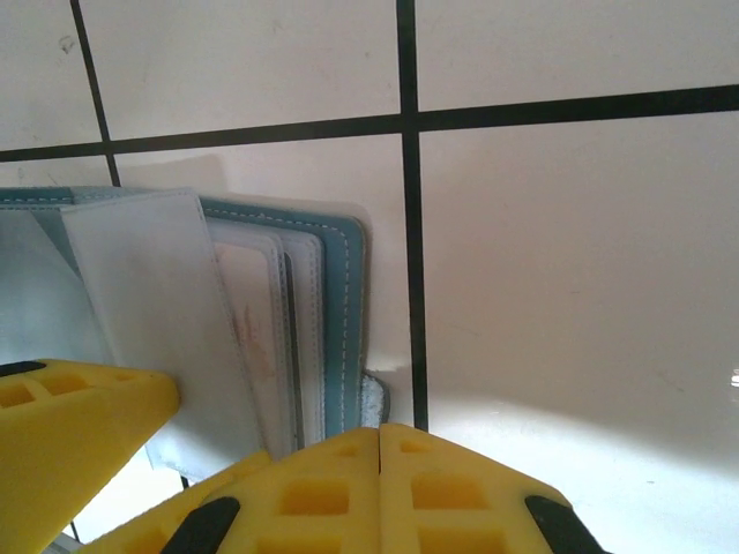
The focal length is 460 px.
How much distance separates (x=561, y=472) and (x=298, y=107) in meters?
0.105

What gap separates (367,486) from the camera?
0.215 ft

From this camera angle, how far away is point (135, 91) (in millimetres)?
127

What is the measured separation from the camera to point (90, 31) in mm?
128

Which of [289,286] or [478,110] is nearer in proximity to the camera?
[478,110]

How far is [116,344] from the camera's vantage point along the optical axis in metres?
0.152

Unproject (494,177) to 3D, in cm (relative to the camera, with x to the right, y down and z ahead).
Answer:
(2.5, -2.1, 9.2)

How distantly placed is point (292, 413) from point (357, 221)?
0.056 meters

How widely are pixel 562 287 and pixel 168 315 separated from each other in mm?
109

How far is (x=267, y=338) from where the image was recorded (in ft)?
0.391

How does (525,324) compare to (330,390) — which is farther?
(330,390)

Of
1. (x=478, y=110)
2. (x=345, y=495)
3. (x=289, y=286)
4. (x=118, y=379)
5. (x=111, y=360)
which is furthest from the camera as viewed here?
(x=111, y=360)

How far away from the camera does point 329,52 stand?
0.324 feet

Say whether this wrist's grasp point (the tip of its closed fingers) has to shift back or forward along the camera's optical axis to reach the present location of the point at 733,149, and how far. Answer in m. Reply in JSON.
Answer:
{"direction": "back", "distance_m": 0.019}

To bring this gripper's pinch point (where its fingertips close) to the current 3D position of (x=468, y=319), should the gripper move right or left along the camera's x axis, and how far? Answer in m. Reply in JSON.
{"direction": "right", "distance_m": 0.020}

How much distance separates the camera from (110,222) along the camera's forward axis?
13.6cm

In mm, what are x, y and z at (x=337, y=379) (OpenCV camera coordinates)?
(-8, 25, 118)

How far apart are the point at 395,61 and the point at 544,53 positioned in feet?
0.095

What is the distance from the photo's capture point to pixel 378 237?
10.7cm

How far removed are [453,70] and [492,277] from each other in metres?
0.043

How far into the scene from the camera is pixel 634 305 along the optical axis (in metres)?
0.087

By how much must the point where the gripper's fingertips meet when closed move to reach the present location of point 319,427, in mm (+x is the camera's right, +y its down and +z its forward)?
(-16, 5, 31)

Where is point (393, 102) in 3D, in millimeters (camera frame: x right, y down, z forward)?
(5, -38, 96)

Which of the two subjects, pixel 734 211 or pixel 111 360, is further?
pixel 111 360

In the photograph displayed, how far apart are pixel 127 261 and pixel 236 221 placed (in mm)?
41

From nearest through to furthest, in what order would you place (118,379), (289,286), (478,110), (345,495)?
(345,495) < (478,110) < (289,286) < (118,379)

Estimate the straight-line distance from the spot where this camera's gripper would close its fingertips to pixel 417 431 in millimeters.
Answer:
13
